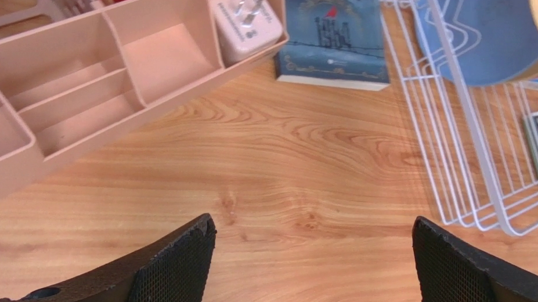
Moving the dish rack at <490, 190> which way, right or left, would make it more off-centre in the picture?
right
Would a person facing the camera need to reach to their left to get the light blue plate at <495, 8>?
yes
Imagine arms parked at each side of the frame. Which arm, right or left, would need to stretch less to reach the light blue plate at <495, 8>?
right
